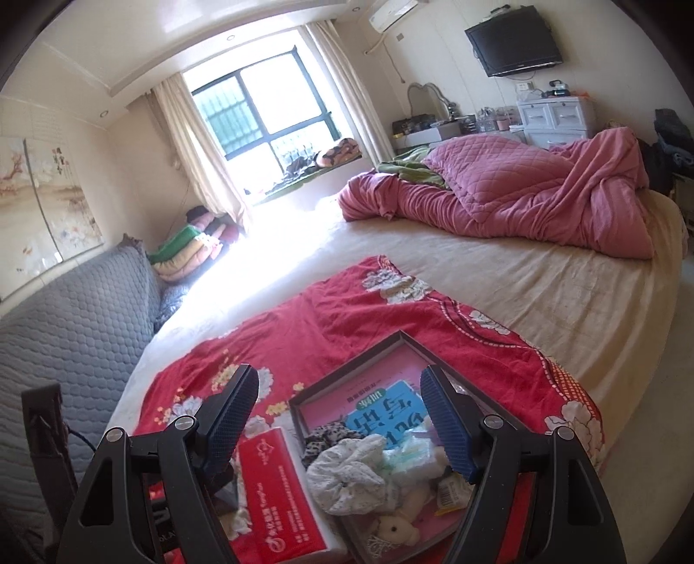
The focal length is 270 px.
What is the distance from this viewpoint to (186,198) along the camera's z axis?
2403 mm

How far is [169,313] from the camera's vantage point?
1.302 m

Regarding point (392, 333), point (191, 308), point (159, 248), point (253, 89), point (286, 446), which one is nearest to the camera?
point (286, 446)

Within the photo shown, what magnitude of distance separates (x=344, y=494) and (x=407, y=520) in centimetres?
7.3

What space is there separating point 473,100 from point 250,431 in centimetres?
295.6

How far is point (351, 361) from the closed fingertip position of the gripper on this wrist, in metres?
0.314

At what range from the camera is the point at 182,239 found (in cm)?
174.2

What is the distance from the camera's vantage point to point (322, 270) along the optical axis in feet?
2.947

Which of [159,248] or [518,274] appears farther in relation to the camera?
[159,248]

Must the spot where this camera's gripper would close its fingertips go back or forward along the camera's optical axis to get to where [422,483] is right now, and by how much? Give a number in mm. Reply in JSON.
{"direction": "forward", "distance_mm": 88}

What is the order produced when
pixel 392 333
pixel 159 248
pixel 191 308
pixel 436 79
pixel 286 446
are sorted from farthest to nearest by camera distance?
1. pixel 436 79
2. pixel 159 248
3. pixel 191 308
4. pixel 392 333
5. pixel 286 446

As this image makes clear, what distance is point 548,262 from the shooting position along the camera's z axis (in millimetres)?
438

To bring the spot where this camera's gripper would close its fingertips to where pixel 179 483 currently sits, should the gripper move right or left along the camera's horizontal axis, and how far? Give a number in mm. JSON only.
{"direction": "left", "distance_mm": 45}

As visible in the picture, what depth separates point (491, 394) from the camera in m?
0.299

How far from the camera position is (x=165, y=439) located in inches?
2.50

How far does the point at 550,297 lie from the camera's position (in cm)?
37.0

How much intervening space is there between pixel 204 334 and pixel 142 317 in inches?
29.00

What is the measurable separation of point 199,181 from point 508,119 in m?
2.979

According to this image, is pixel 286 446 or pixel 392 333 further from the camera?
pixel 392 333

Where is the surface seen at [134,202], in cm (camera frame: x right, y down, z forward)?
(-222.6, -101.7, 210.7)

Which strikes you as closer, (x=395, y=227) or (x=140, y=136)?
(x=395, y=227)

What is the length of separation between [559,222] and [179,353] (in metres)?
1.200

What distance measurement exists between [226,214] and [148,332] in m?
1.648

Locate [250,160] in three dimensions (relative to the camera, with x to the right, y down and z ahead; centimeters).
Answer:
(-124.4, -184.6, 314.8)

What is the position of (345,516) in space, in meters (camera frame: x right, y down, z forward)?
(0.004, 0.247, 0.228)

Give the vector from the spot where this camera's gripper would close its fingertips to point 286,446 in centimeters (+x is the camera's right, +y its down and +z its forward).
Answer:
(-6.8, 14.2, 15.2)

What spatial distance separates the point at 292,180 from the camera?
293.2 cm
